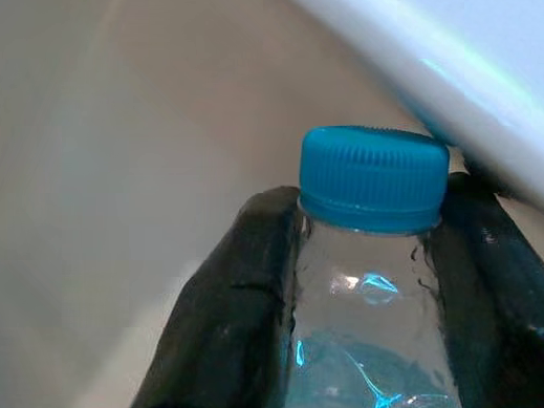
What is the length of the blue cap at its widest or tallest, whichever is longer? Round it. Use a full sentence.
The span of the blue cap along its longest direction is 3 centimeters.
